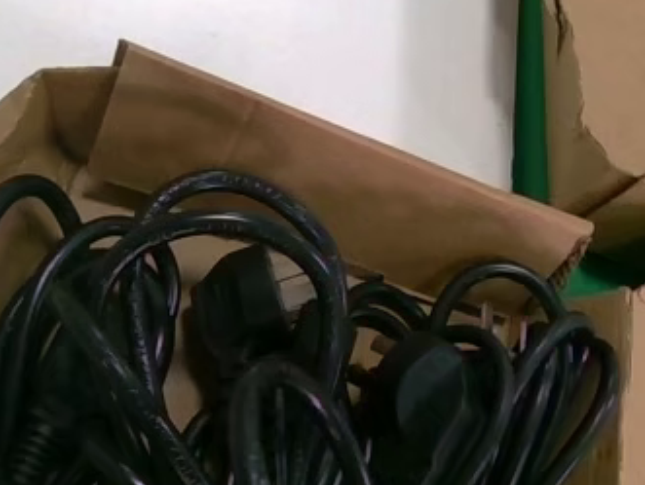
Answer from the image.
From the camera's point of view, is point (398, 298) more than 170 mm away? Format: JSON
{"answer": true}
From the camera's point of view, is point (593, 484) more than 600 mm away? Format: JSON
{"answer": false}
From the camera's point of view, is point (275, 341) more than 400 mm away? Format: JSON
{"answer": false}
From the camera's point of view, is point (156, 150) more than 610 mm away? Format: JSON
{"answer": false}
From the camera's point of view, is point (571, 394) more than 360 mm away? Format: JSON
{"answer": false}
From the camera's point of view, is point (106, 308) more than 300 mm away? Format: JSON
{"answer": false}
